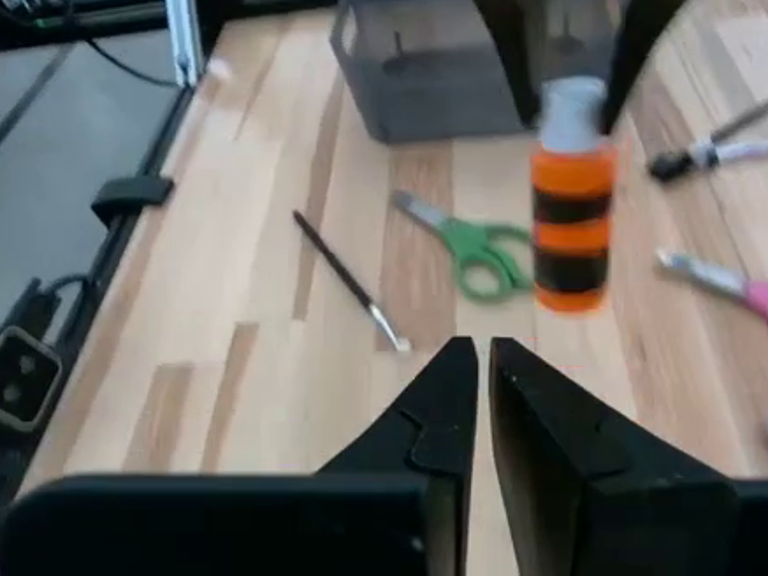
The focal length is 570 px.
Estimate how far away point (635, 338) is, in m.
0.305
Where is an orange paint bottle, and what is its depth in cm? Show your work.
Position in the image: (575, 155)
Opposite edges: (533, 194), (612, 194)
Size in the image = 612 - 533 = 79 px
Actual size ≈ 3.1 cm
Depth = focal length * actual size / size in the image = 570 * 3.1 / 79 = 22.4 cm
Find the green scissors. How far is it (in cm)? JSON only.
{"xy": [470, 239], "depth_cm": 35.6}
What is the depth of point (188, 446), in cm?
30.0
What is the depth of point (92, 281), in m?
0.383
